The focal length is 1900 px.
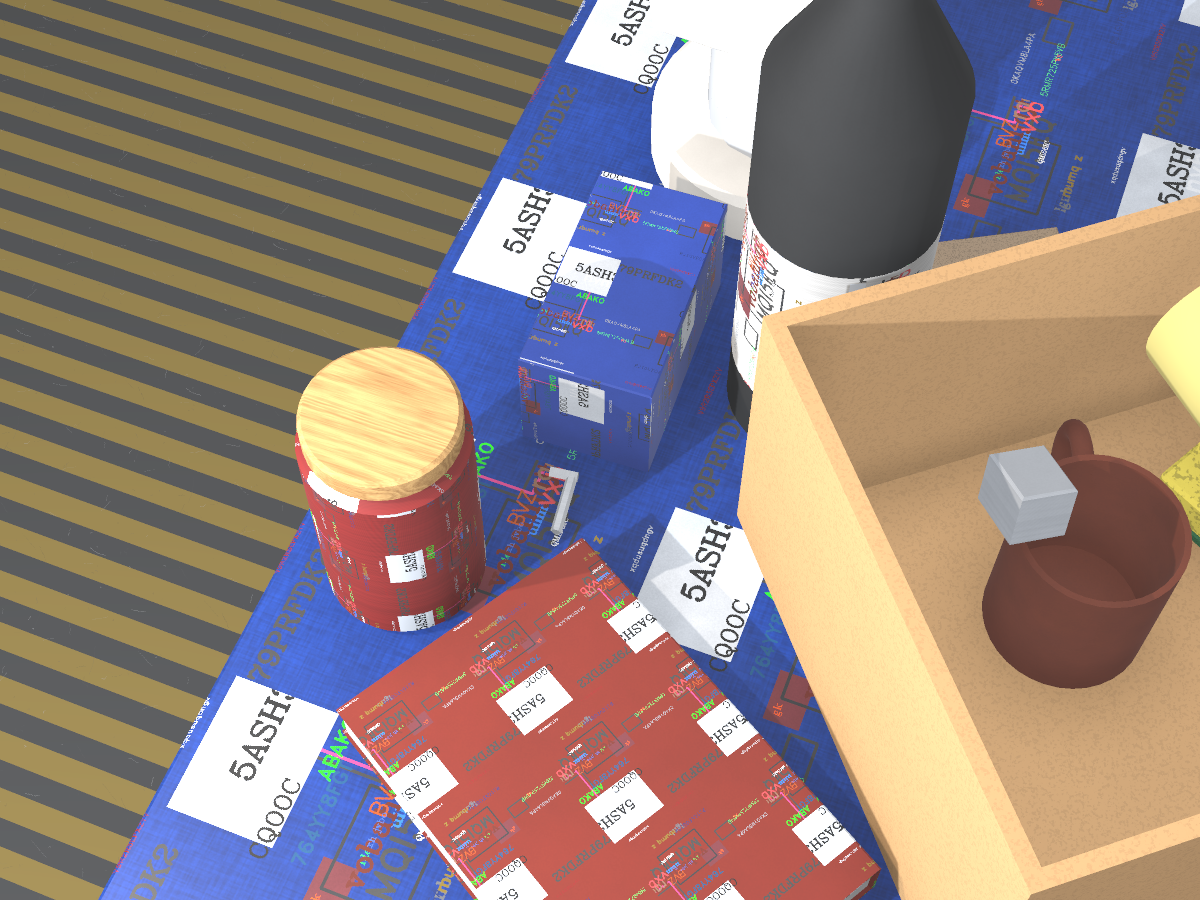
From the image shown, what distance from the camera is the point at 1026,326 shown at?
0.856 m

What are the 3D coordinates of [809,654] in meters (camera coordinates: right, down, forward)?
(0.096, 0.094, 0.873)

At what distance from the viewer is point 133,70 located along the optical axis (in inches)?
76.56

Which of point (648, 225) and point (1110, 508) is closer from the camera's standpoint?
point (1110, 508)

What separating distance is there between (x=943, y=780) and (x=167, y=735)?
0.980m

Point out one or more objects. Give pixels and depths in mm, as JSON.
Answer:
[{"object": "mug", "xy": [1093, 560], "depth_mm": 915}, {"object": "block", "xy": [1027, 494], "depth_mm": 798}]

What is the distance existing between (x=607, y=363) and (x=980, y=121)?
1.003 ft

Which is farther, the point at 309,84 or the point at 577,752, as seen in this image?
the point at 309,84

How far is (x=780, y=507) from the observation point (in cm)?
85.0

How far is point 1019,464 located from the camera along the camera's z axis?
0.813m

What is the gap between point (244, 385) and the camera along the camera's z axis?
5.730ft

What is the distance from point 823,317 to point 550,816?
0.247 meters

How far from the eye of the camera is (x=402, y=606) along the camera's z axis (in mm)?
874

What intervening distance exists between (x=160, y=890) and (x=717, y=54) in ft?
1.613

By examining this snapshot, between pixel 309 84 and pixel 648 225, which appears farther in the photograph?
pixel 309 84

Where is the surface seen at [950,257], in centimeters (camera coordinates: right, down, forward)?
(18.4, -10.1, 99.3)

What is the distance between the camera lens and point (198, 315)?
1787 mm

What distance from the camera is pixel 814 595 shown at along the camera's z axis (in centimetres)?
83.5
